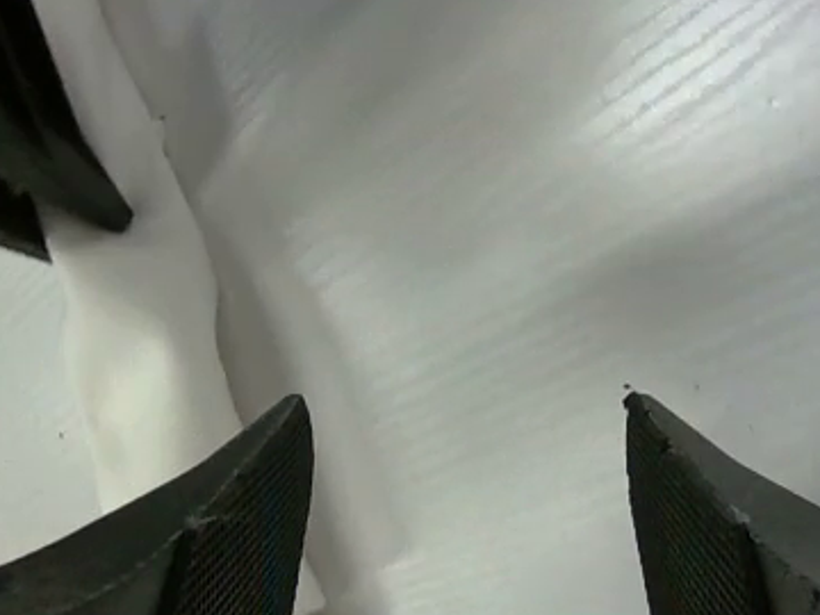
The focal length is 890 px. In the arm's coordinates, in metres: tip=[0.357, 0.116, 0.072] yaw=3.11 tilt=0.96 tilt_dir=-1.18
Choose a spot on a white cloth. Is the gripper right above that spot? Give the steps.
White cloth: pixel (144, 361)
Spot straight below the gripper: (607, 389)
Offset right in the image ≈ -0.125 m
Offset up in the image ≈ 0.004 m
Image right, in the arm's axes = (cos(yaw), sin(yaw)) = (cos(3.11), sin(3.11)) = (-1.000, 0.032)
Image up, in the arm's axes = (-sin(yaw), cos(yaw)) = (-0.032, -1.000)
Move = offset right × image right + offset up × image up = -0.125 × (-1.000, 0.032) + 0.004 × (-0.032, -1.000) = (0.125, -0.008) m
Goal = tip + move = (0.357, 0.116) + (0.125, -0.008) = (0.482, 0.108) m
Distance to move = √(0.125² + (-0.008)²) = 0.125 m
Lined up (within 0.02 m)? 0.125 ≥ 0.02, so no
